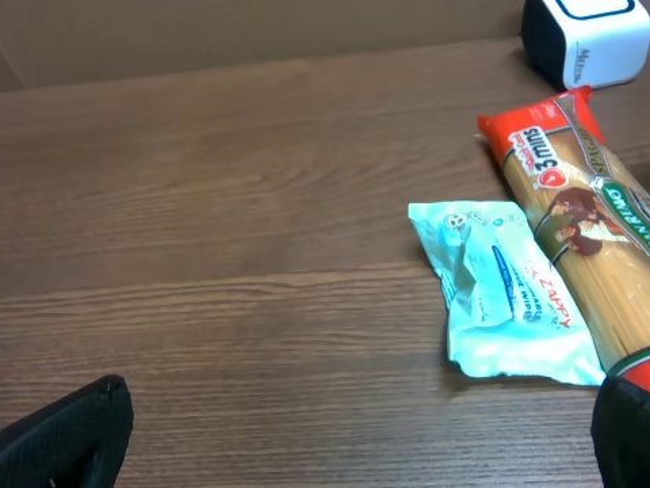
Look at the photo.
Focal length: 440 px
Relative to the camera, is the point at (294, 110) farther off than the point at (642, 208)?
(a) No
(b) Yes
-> (b) Yes
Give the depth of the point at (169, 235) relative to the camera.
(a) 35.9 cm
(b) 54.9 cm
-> (a) 35.9 cm
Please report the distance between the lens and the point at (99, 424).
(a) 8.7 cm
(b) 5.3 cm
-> (a) 8.7 cm
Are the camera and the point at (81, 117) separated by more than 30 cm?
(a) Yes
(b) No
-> (a) Yes
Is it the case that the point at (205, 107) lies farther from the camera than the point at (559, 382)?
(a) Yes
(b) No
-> (a) Yes
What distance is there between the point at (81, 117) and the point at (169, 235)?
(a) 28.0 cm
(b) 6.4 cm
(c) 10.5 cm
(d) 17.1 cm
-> (a) 28.0 cm
